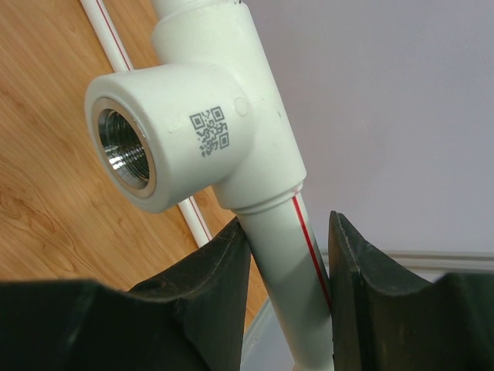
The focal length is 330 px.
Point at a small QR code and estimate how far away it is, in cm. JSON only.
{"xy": [208, 120], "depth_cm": 8.8}
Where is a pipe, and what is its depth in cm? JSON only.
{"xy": [189, 127], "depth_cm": 8.4}
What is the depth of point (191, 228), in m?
0.527
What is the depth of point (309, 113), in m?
0.556
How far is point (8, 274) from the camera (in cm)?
35.5
